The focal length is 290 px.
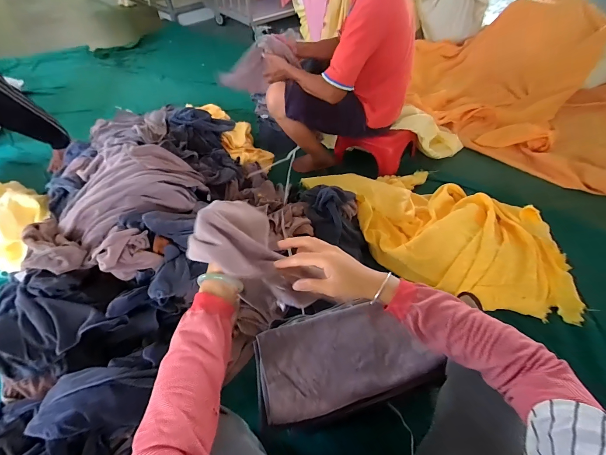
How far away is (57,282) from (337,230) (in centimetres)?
76.6

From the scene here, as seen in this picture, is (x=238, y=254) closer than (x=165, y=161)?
Yes

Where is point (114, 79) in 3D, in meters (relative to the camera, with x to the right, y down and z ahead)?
(-1.279, -1.005, 1.989)

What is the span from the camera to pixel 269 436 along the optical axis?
728 millimetres

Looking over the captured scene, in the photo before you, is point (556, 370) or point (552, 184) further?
point (552, 184)

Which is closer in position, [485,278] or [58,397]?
[58,397]

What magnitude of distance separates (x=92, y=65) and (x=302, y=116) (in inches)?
79.84

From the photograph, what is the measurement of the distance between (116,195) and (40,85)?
1.988 metres

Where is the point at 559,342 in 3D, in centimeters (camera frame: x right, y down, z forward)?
(73.2, 32.8, 83.4)

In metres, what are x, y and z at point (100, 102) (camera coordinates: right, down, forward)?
(-1.245, -0.767, 1.799)

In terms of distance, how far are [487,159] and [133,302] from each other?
1494 millimetres

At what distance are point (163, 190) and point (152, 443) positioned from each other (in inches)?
26.84

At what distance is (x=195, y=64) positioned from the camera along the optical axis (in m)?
2.072

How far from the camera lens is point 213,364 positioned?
0.361 metres

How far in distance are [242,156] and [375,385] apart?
0.981 metres

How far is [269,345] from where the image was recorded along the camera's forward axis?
56.6 cm

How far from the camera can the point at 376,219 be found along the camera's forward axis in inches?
39.91

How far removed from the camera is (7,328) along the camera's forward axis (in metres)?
0.671

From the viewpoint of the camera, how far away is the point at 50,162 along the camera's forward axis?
4.598 feet

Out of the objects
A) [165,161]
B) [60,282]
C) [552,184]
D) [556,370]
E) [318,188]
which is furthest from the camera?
[552,184]

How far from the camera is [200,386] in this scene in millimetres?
346

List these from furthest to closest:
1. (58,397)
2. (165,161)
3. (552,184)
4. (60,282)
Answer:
(552,184)
(165,161)
(60,282)
(58,397)

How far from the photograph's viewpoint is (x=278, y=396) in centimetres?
50.9
